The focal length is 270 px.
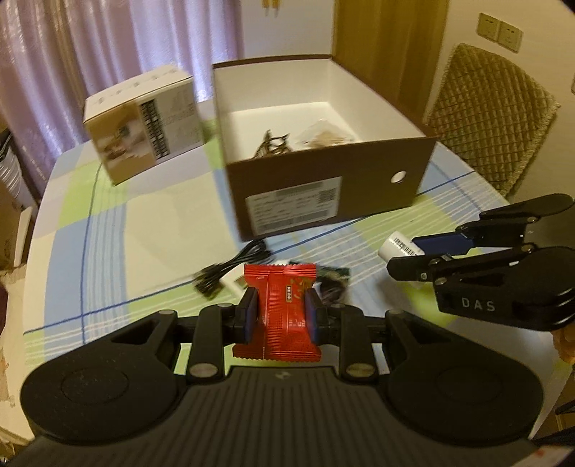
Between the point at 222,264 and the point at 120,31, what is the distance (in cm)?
134.4

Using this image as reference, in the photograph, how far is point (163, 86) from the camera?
0.335 m

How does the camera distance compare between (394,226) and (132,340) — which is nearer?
(132,340)

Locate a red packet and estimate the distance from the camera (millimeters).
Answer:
(284, 309), 149 millimeters

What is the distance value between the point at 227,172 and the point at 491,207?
42.3cm

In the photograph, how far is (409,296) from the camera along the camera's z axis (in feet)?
0.884

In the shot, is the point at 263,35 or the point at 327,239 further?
the point at 263,35

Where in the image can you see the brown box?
(323, 187)

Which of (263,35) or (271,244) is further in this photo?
(263,35)

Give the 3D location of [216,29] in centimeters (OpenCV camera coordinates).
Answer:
(-33.9, -102.1, 106.2)

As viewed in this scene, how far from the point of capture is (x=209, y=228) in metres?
0.334

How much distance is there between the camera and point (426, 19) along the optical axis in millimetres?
600

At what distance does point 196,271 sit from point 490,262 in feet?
0.923

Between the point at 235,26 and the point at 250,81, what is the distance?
98.6cm

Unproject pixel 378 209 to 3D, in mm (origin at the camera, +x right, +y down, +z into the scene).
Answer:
(127, -26, 340)

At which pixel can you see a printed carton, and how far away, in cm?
(144, 122), 35.2 cm

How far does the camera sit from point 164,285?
283mm

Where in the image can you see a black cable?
(242,256)

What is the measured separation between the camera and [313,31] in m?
0.636

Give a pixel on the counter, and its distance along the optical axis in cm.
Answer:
[119, 230], 33.2 cm

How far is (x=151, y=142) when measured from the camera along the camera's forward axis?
38.4 centimetres

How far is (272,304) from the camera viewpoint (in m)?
0.152
